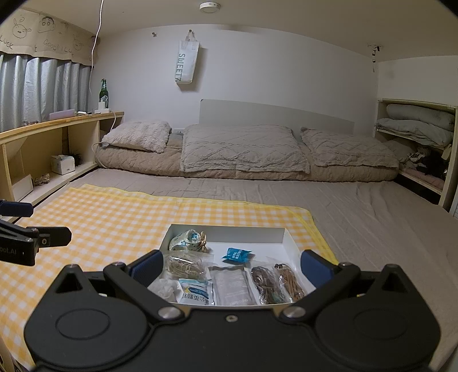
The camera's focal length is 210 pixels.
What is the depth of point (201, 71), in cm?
122.6
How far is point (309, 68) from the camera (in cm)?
124.2
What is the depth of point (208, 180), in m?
1.050
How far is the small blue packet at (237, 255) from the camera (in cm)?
52.5
